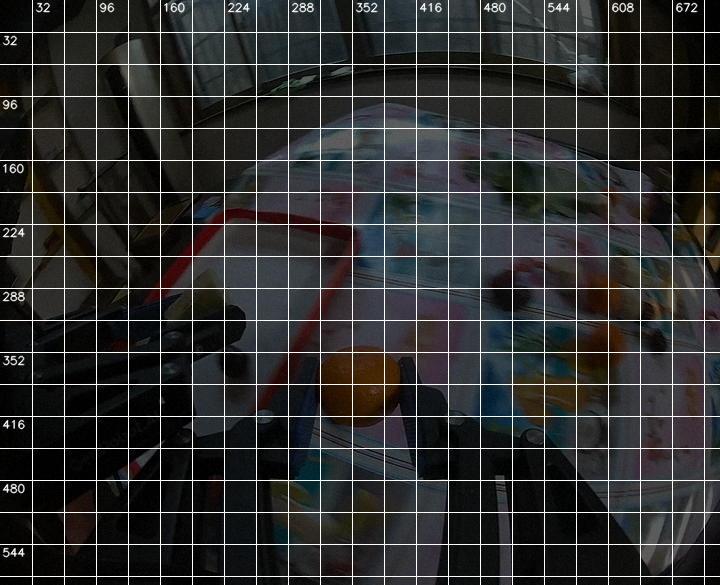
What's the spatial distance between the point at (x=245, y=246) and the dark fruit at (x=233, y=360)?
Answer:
About 161 mm.
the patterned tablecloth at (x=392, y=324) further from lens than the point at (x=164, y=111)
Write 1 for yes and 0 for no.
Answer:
0
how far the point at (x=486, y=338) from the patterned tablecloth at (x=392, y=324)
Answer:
approx 75 mm
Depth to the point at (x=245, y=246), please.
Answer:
304 mm or so.
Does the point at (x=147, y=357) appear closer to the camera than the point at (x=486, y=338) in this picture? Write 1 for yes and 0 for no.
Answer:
1
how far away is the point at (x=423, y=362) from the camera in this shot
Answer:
Maybe 190 mm.
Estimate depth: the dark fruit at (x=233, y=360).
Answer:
Somewhere near 190 mm.
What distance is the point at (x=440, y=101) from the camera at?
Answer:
Looks like 916 mm.
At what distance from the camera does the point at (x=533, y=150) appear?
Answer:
That's 331 mm.
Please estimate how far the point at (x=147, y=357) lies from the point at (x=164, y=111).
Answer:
Around 2002 mm.
